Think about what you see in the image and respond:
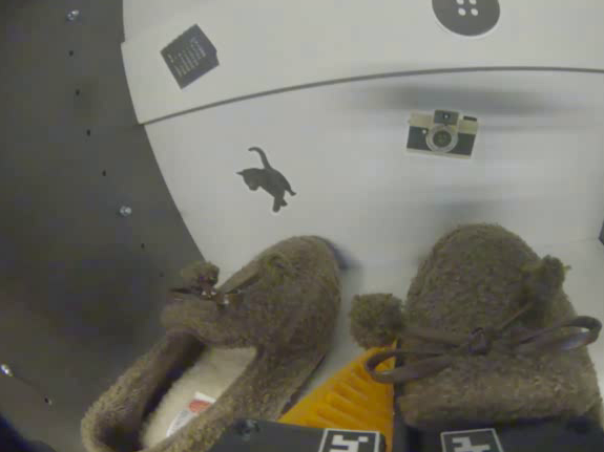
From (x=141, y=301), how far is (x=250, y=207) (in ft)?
0.384

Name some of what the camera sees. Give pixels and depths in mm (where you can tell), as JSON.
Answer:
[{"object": "cat", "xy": [267, 178], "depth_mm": 229}, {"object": "shoe cabinet", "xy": [43, 170]}, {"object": "pale back panel", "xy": [381, 170]}, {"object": "shelf", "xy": [381, 50]}, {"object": "dark square", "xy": [188, 56]}, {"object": "button", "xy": [466, 6]}]

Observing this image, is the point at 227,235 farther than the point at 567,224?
Yes

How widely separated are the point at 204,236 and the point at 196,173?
6.6cm

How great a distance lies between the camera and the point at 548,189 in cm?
17.9

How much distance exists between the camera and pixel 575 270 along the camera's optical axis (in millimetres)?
179

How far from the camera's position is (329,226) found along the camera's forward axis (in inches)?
9.53

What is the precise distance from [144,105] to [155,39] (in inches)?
2.09

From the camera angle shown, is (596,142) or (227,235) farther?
(227,235)

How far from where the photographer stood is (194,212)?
0.266 m

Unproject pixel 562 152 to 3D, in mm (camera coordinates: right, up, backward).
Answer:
(159, 53, -161)

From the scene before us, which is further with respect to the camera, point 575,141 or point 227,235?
point 227,235

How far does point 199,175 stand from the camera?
24.1 cm

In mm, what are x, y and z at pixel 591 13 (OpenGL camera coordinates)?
(144, 137, -94)

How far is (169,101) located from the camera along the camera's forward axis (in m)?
0.198

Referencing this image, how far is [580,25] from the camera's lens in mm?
103

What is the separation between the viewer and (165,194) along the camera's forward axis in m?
0.255

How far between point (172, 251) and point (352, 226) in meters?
0.147
